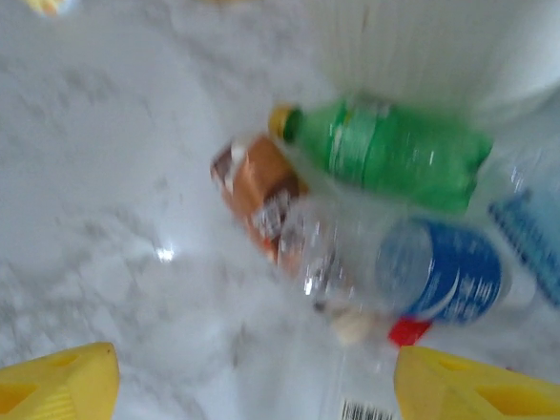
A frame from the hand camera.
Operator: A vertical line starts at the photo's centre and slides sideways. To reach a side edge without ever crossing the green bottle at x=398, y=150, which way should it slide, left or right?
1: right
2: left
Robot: 2
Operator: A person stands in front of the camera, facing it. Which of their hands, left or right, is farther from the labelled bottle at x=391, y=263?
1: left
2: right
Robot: 2
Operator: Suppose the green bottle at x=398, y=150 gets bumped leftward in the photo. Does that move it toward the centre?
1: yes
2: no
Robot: 1
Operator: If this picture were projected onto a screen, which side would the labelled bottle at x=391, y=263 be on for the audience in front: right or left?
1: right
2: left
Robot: 1
